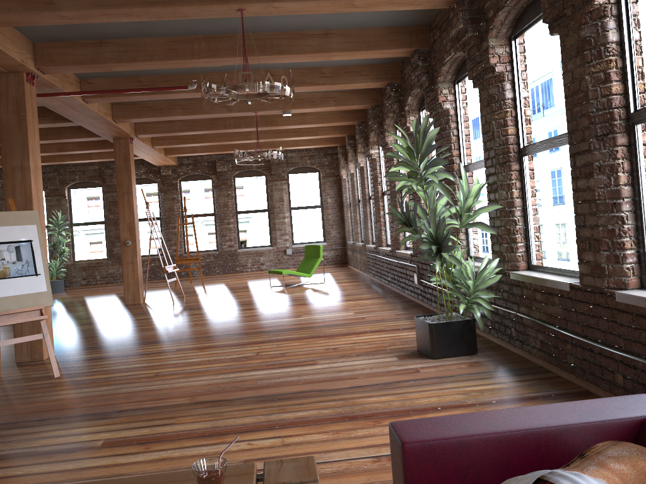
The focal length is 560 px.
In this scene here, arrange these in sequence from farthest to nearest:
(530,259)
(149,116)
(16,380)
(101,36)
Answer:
(149,116) → (101,36) → (16,380) → (530,259)

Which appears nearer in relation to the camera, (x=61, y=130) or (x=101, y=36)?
(x=101, y=36)

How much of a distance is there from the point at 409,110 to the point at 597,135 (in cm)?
443

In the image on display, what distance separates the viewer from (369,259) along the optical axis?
11.7 meters

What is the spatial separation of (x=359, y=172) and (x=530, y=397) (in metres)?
8.99

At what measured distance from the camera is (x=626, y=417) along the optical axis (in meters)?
1.61

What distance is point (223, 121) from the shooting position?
34.5 feet

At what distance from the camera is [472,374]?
166 inches

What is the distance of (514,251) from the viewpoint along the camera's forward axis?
480 centimetres

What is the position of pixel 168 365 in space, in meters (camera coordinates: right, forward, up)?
(-1.46, 5.28, -1.41)

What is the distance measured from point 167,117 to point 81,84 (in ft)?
5.73

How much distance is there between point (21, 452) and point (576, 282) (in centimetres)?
370

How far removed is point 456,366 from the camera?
14.7 ft

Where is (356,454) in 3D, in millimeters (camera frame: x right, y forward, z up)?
(173, 2927, -1251)

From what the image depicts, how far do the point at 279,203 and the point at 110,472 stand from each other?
41.3 feet

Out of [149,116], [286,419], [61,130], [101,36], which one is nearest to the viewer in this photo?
[286,419]

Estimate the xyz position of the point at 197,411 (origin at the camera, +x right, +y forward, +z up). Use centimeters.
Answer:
(-86, 383, -134)

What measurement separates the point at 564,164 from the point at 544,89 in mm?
660

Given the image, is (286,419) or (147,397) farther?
(147,397)

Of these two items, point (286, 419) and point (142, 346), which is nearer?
point (286, 419)

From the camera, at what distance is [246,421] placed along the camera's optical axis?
356 centimetres

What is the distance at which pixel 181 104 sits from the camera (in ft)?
29.5

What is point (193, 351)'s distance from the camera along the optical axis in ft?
19.1
